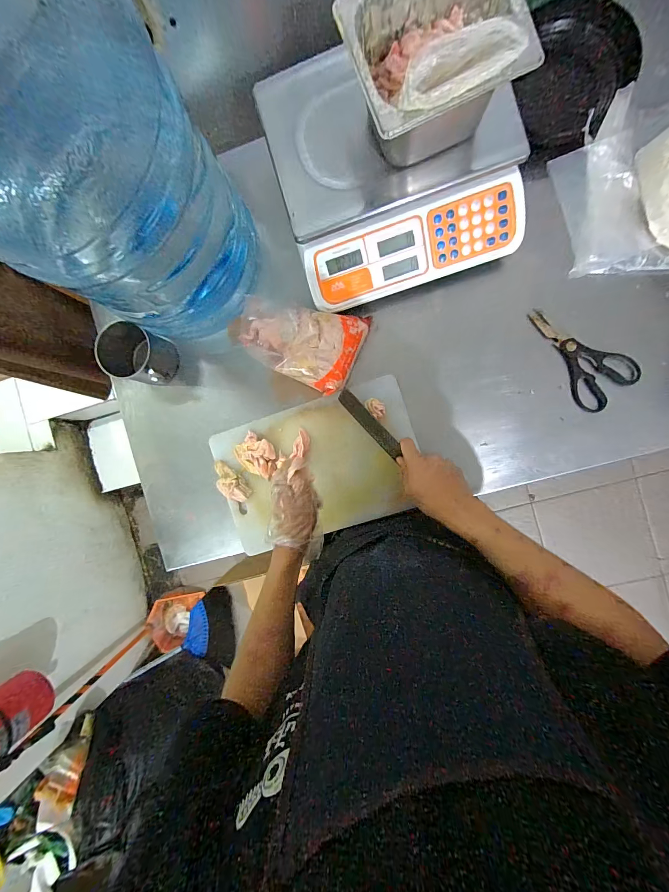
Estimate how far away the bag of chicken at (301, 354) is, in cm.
54.1
